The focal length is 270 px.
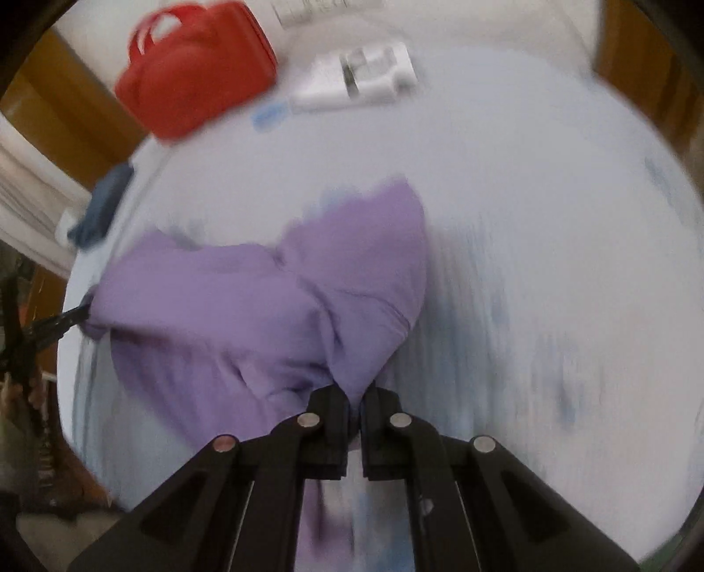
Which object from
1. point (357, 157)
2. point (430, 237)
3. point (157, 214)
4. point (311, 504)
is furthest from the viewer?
point (157, 214)

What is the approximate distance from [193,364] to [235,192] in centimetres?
22.0

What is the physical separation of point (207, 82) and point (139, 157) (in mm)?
423

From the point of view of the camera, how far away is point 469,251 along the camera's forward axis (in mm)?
212

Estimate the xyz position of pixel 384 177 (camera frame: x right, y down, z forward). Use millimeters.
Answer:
(33, -120, 259)

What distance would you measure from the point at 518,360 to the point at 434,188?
0.174m

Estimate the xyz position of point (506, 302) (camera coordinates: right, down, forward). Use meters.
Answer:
(0.123, 0.007, 0.191)

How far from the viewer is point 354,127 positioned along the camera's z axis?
0.301 meters

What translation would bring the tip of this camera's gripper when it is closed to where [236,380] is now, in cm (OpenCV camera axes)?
(-9.4, 3.3, 6.7)

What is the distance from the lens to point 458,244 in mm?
216

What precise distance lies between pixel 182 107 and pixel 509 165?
1.825 ft

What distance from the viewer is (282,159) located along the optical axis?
312mm

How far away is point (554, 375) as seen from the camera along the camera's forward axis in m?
0.162

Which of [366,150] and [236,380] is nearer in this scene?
[236,380]

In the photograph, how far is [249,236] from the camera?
0.277 metres

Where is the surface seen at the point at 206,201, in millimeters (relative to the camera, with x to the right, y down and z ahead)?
(-205, -131, 325)

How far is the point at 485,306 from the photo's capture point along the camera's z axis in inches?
7.66

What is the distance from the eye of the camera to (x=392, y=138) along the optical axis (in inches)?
10.96

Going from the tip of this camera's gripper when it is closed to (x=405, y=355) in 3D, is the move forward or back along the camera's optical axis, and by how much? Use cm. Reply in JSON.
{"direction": "forward", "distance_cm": 6.9}

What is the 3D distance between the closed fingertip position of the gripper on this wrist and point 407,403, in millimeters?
82

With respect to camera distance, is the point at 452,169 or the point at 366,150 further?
the point at 366,150

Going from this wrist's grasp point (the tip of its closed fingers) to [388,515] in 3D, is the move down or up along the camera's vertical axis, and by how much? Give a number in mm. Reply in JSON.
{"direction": "down", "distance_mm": 135}

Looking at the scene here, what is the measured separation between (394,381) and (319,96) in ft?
1.308

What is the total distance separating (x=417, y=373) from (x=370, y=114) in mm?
322

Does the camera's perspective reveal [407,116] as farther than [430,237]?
Yes

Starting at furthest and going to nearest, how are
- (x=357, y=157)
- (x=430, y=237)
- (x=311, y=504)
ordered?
(x=357, y=157)
(x=430, y=237)
(x=311, y=504)

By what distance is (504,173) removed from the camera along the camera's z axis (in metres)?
0.229
